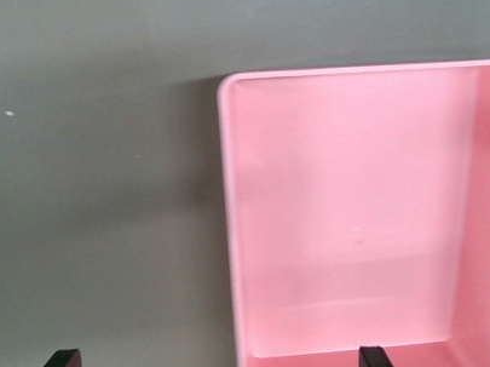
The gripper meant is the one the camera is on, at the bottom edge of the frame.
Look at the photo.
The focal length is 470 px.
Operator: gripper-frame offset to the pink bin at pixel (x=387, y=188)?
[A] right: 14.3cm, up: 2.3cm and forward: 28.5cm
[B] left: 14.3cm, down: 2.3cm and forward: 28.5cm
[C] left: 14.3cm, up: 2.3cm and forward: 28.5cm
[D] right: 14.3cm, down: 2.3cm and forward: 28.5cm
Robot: [A]
